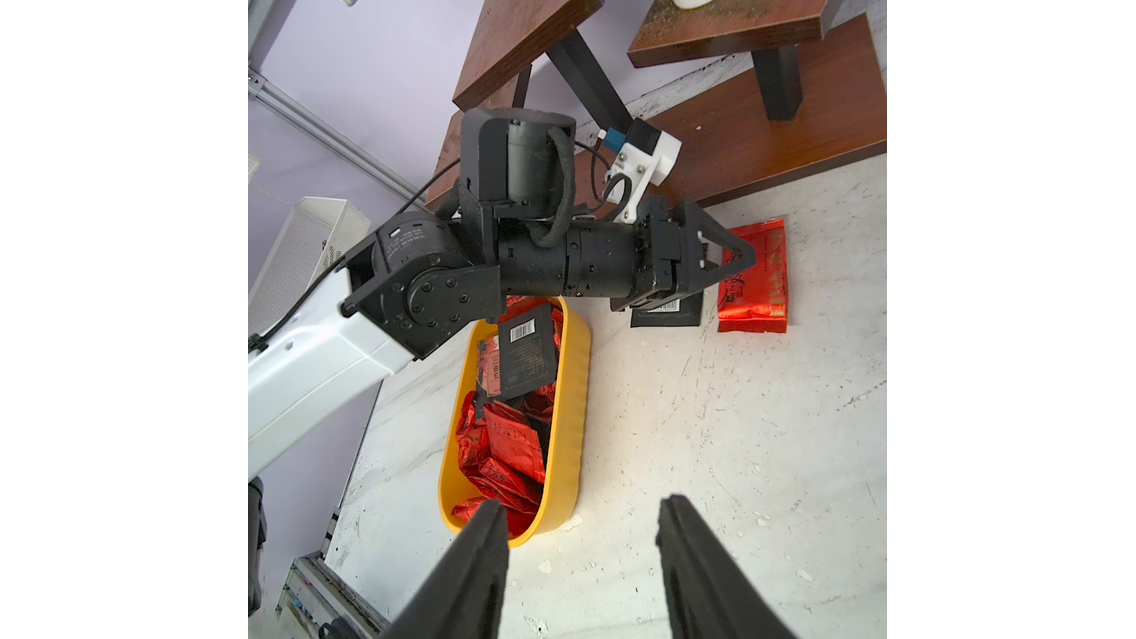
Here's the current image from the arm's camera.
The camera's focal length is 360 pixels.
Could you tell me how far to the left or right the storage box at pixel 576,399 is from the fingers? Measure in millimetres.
Left: 6 mm.
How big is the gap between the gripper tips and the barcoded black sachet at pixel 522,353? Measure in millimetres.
309 mm.
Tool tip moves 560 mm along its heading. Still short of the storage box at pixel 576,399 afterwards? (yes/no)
No.
